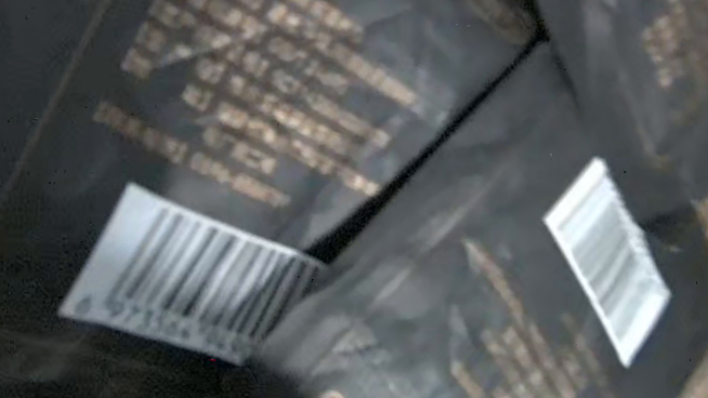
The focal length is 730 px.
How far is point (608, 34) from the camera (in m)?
0.107
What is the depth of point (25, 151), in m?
0.077
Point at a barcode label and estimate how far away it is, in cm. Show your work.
Position in the image: (184, 279)
Opposite edges: (169, 343), (218, 222)
Apparent size = sqrt((218 - 169)^2 + (343 - 222)^2) = 131 px
Physical size ≈ 1.6 cm
Distance from the camera = focal length * physical size / apparent size = 730 * 1.6 / 131 = 8.9 cm
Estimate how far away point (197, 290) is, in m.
0.090
